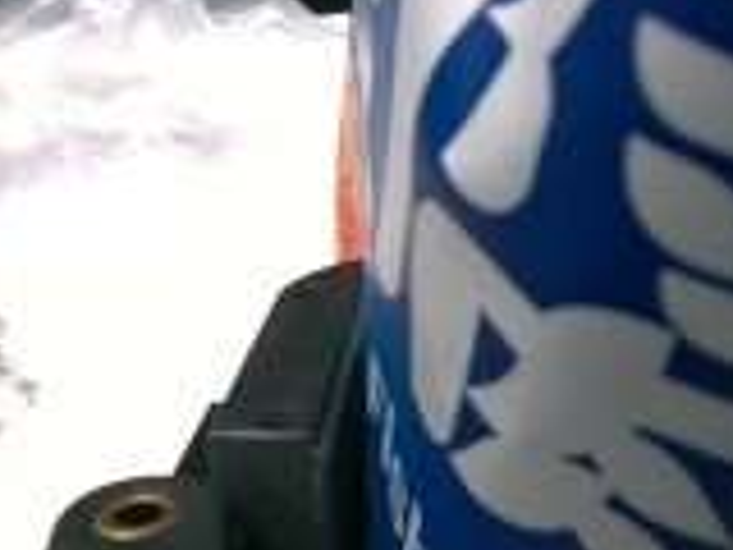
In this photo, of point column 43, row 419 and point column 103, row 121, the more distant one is point column 103, row 121.
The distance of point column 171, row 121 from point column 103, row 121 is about 3 centimeters.
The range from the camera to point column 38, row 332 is 40 centimeters.
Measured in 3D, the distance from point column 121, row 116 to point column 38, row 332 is 10 centimeters.
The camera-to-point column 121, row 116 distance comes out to 43 centimeters.
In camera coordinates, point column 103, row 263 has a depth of 42 centimeters.
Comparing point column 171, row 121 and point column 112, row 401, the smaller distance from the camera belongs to point column 112, row 401.
